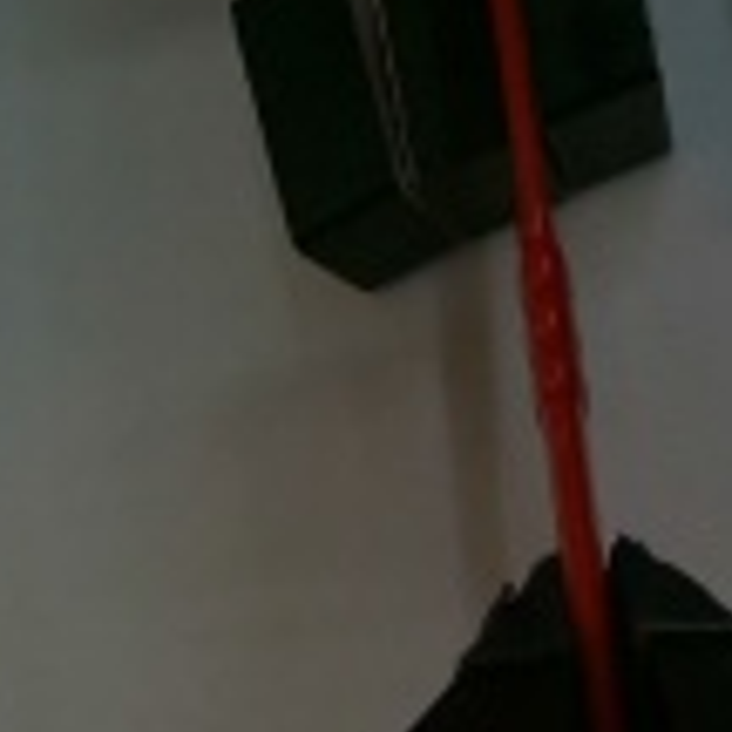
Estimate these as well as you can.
> If you stretched a string from the point at (23, 254) straight to the point at (538, 613), how long would it be?
They're about 6.8 inches apart.
> Depth reading at the point at (23, 254)?
I'd say 10.1 inches.
> Which sits in front relative to the camera, the point at (437, 403) or the point at (77, 91)?
The point at (437, 403) is closer to the camera.
